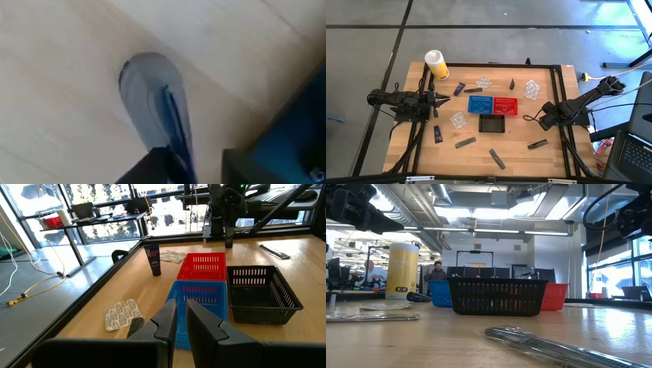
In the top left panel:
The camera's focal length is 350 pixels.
What's the z-distance of the spot at pixel column 324, row 170 from the camera? In centimetres, please. No need to be exact. Just the number.
=> 18
distance camera the spot at pixel column 53, row 115
In centimetres, please. No need to be exact. Just the number.
=> 18
Depth of the spot at pixel column 287, row 4 from the viewer? In centimetres, please. No need to be exact. Just the number.
=> 18
Depth reading at the spot at pixel column 288, row 69? In centimetres, please. No need to be exact. Just the number.
=> 19
Which would the camera see as farther away: the spot at pixel column 239, row 112 or the spot at pixel column 70, row 5?
=> spot at pixel column 239, row 112
From the spot at pixel column 324, row 170, how far is the spot at pixel column 287, row 4? In centimetres, please. No need to be exact. Just the number.
=> 9
Give the depth of the spot at pixel column 102, row 77 relative to the camera. In centimetres, please. No need to be exact. Just the number.
=> 18
